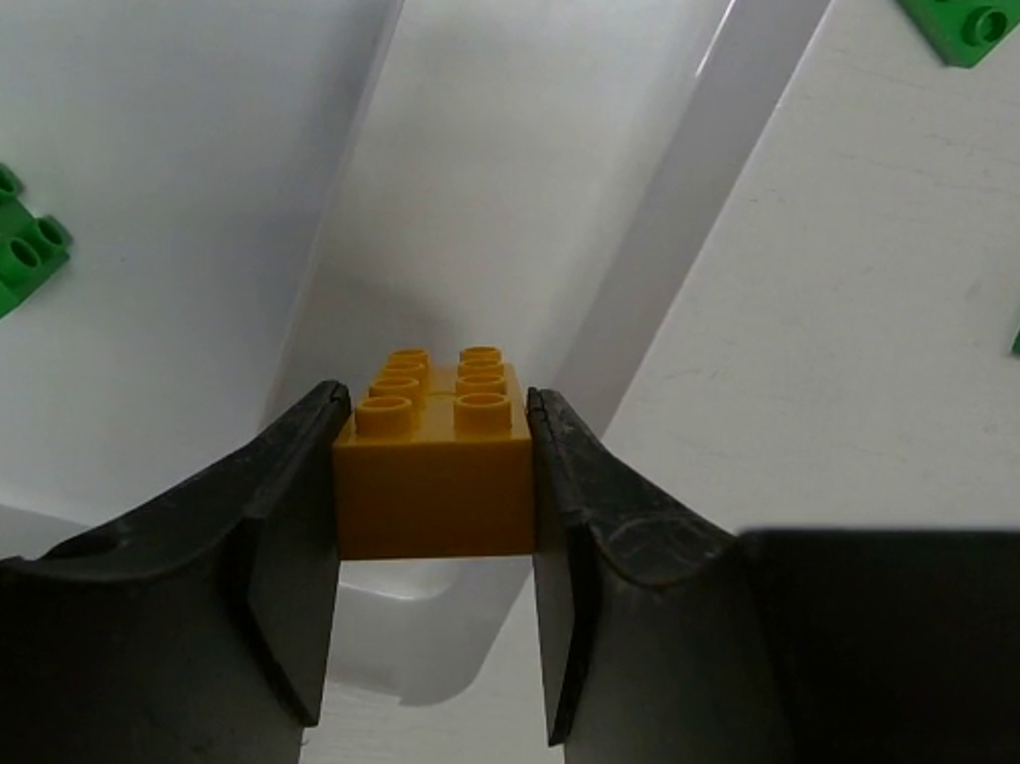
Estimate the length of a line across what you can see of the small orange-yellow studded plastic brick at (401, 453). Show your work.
True size ≈ 3.0 cm
Endpoints: (333, 456), (530, 449)
Apparent size = sqrt((530 - 333)^2 + (456 - 449)^2) = 197 px
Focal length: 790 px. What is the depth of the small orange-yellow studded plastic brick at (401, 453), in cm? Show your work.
Distance from the camera = focal length * true size / apparent size = 790 * 3.0 / 197 = 12.0 cm
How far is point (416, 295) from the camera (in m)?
0.217
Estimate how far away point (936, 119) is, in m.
0.216
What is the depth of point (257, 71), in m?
0.189
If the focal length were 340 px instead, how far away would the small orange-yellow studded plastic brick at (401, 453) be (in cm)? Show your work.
Distance from the camera = focal length * true size / apparent size = 340 * 3.0 / 197 = 5.2 cm
